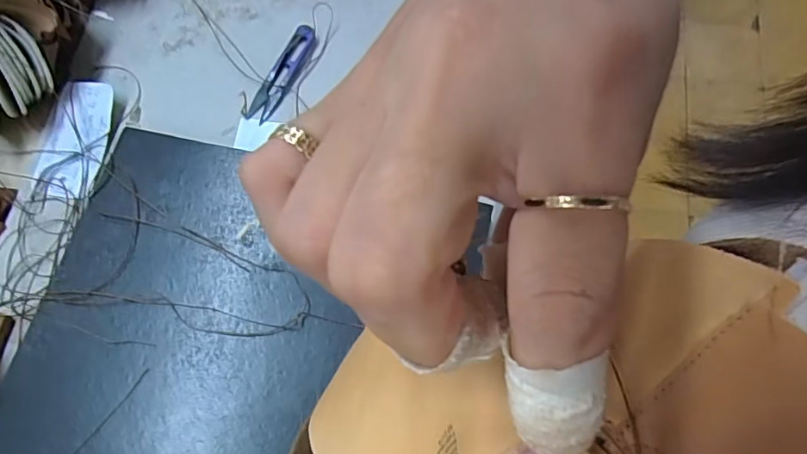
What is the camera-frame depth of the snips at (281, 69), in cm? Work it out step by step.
Edges: (314, 28), (256, 119)
Actual size across the line of sight ≈ 9.4 cm
Size in pixels = sqrt((314 - 256)^2 + (119 - 28)^2) = 108 px
Focal length ≈ 520 px
Distance from the camera = focal length * actual size / size in pixels = 520 * 9.4 / 108 = 45.3 cm
